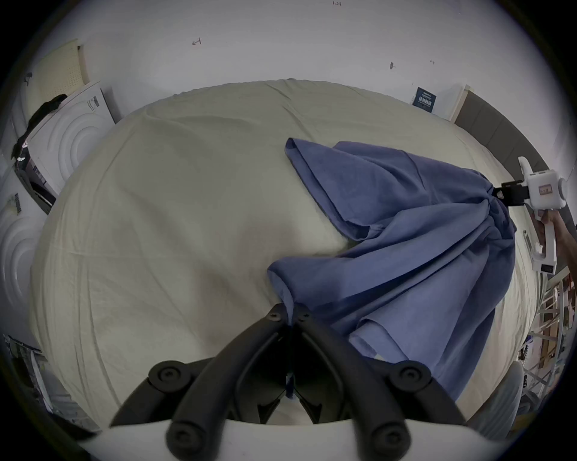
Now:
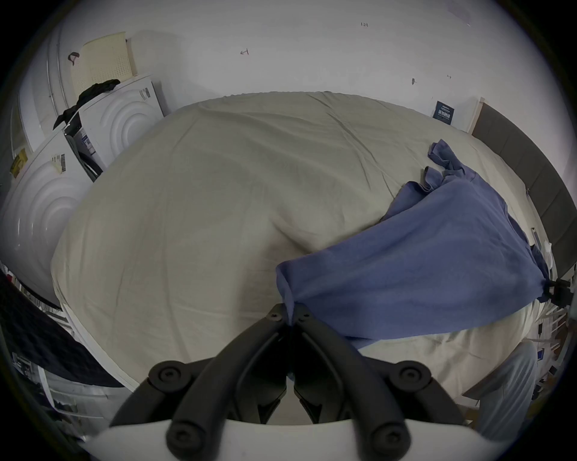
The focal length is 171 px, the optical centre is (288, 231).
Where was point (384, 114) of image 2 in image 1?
[358, 104]
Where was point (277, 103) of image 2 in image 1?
[225, 98]
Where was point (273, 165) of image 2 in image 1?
[186, 216]
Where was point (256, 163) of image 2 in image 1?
[166, 213]
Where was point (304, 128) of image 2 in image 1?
[244, 137]
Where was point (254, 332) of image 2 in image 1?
on the gripper
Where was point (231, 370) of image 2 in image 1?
on the gripper
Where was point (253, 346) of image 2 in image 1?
on the gripper
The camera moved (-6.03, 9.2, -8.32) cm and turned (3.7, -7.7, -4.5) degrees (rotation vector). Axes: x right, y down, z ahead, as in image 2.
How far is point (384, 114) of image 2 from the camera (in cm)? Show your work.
Same point in image 1: (358, 104)
Lens distortion: too large to triangulate
Depth by eye ≈ 46.2 cm
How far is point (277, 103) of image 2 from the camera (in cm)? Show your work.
Same point in image 1: (225, 98)
Lens distortion: too large to triangulate
Depth by eye ≈ 50.2 cm
